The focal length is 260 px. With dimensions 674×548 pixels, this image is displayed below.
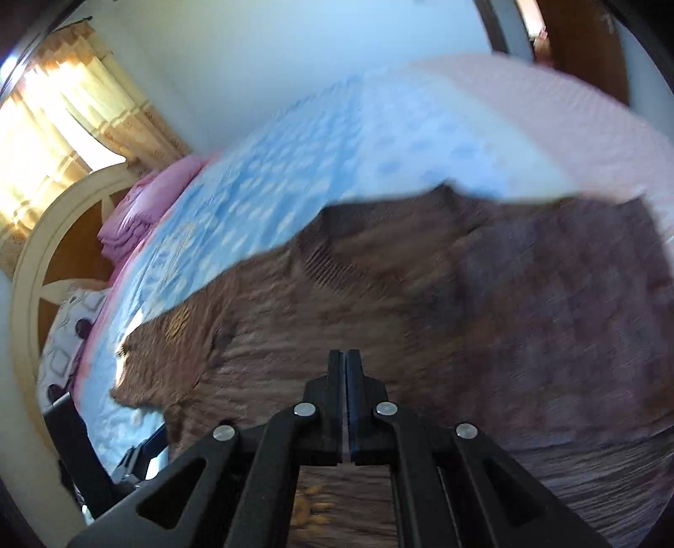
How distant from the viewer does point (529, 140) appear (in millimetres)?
197

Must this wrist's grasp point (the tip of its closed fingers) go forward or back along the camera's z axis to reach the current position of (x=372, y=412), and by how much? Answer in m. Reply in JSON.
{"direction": "back", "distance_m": 0.052}

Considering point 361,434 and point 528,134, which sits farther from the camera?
point 528,134

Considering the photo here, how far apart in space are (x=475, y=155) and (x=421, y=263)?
0.157 metres

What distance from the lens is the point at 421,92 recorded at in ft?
1.295

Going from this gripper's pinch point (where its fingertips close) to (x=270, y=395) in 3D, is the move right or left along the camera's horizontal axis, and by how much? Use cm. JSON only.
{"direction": "left", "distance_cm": 4.9}

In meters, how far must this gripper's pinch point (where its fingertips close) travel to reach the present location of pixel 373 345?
0.030

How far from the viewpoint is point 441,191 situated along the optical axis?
0.656ft

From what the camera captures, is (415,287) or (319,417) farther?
(415,287)

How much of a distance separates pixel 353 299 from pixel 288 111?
1067 mm

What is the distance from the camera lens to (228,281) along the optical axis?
263 millimetres

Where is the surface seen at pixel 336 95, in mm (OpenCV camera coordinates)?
(-14, -683, 719)

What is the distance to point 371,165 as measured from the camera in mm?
278

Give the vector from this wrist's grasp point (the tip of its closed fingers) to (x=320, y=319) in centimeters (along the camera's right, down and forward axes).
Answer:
(-1.5, -1.6, 5.3)

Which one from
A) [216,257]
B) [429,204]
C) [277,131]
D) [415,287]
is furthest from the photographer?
[277,131]

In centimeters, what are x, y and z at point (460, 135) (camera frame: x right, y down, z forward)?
(14.6, -18.7, 24.8)

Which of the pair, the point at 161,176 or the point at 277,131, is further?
the point at 161,176

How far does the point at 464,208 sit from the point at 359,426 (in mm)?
170

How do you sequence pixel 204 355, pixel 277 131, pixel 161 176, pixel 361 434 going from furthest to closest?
pixel 161 176 > pixel 277 131 > pixel 204 355 > pixel 361 434

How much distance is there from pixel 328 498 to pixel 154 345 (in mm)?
319

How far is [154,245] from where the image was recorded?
608 millimetres

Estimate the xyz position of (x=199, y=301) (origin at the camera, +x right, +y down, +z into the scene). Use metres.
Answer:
(-0.175, 0.014, 0.289)

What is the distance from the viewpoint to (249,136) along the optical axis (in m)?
0.919

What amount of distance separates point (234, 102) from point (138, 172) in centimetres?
102.2

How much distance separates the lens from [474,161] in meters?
0.211

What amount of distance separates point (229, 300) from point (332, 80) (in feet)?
6.520

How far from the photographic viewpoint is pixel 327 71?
140.5cm
